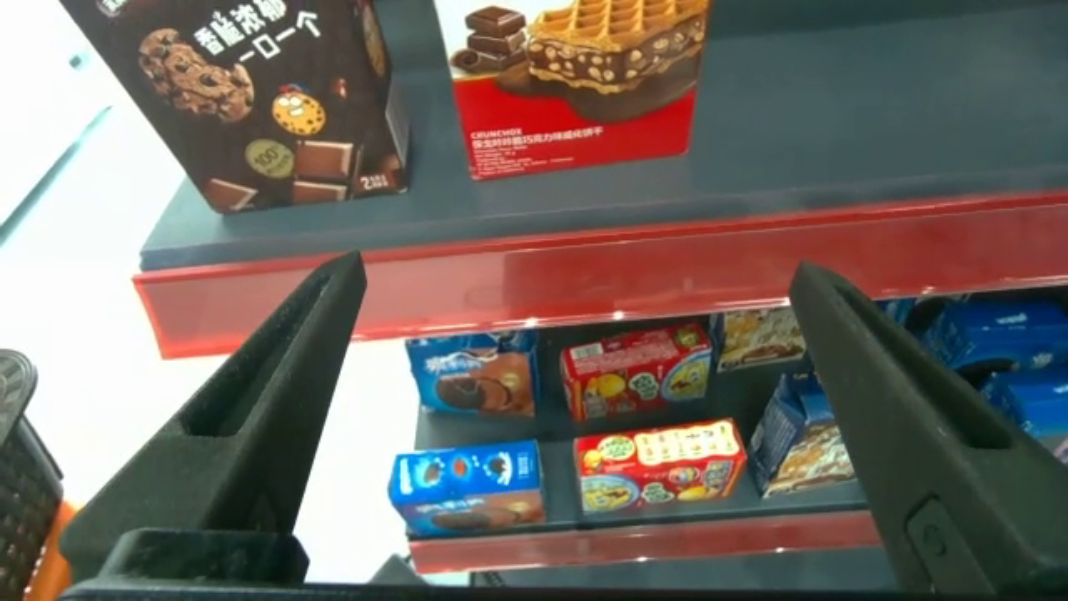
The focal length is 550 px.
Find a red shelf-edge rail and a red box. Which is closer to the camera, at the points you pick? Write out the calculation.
Red shelf-edge rail: at (973, 242), depth ~ 22.8 cm
Red box: at (658, 466), depth ~ 47.5 cm
Depths: 22.8 < 47.5
Closer to the camera: red shelf-edge rail
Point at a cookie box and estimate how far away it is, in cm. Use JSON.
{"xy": [254, 75], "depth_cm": 19.8}
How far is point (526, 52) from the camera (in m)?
0.205
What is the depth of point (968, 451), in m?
0.075
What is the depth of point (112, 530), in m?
0.065
